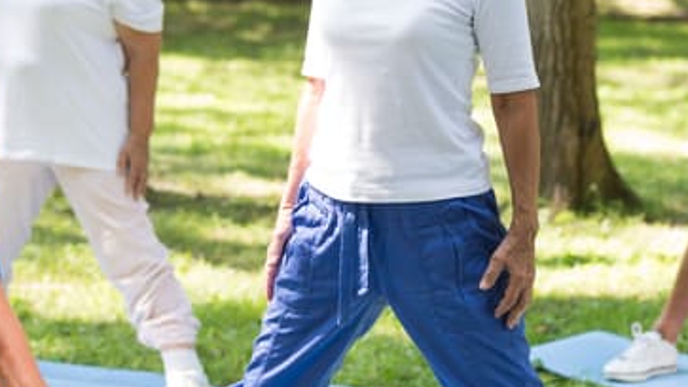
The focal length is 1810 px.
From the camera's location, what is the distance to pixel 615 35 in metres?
20.3

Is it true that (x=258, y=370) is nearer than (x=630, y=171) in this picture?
Yes

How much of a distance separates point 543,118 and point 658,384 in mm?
3379

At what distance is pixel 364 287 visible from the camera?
13.2 feet

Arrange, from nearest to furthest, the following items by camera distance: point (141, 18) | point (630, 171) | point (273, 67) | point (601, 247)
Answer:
point (141, 18), point (601, 247), point (630, 171), point (273, 67)

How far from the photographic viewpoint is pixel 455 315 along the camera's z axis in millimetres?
4002

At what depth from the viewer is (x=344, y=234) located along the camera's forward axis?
408 centimetres

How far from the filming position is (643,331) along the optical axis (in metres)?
7.00

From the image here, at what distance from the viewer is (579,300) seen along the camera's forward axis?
25.8 ft

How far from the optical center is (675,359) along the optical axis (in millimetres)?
6517

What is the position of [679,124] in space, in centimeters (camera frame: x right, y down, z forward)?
(258, -53, 1397)

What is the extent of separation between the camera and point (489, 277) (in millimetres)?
3957

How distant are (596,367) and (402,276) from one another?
2757mm

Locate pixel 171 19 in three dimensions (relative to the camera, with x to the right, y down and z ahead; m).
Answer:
(-1.99, -2.00, 20.79)

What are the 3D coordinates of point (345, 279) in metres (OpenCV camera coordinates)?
(0.00, 0.19, 4.06)

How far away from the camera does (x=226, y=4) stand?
21.8 m

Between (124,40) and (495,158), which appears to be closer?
(124,40)

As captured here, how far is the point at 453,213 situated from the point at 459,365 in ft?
1.10

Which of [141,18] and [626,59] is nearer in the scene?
[141,18]

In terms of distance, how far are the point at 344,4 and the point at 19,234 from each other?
2.46 m

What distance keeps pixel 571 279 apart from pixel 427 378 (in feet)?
6.06

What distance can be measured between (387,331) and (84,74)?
1973 millimetres

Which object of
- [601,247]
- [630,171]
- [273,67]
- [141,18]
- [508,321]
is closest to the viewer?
[508,321]
